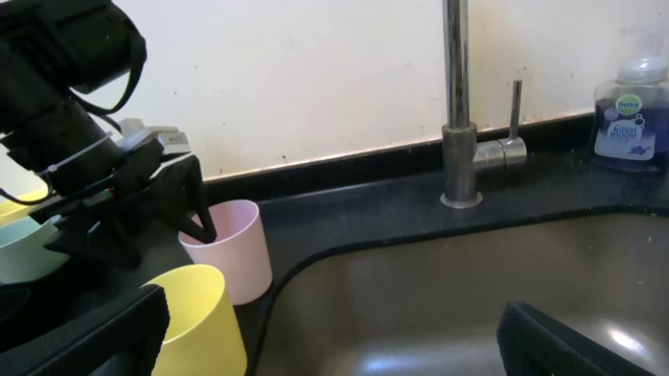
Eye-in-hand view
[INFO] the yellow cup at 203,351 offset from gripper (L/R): 80 mm to the left.
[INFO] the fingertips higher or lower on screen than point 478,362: Higher.
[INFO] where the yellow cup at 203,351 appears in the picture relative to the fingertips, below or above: Below.
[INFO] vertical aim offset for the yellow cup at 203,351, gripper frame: 107 mm down.
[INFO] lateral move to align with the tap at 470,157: 148 mm to the right.
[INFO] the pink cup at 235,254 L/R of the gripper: Left.
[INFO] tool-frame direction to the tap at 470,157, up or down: Down.
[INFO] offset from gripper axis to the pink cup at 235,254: 90 mm to the left, 116 mm down.
